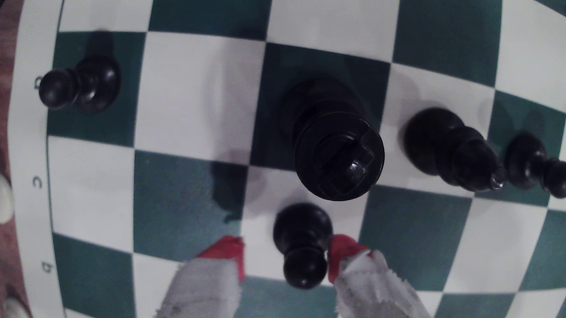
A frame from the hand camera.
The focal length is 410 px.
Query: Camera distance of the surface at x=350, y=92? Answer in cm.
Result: Looks like 10.9 centimeters.
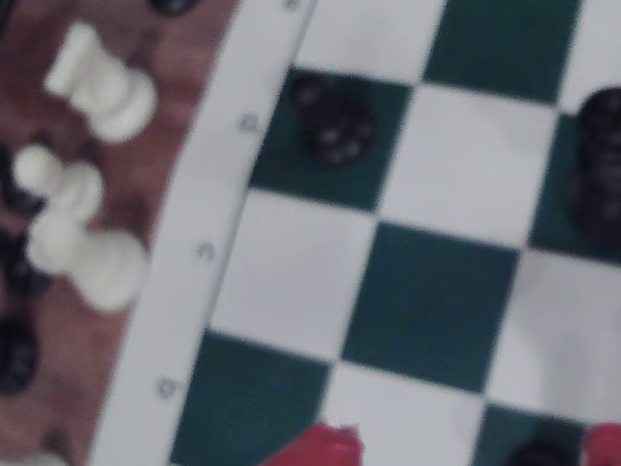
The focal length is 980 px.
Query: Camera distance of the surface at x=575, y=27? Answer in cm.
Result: Looks like 23.2 centimeters.
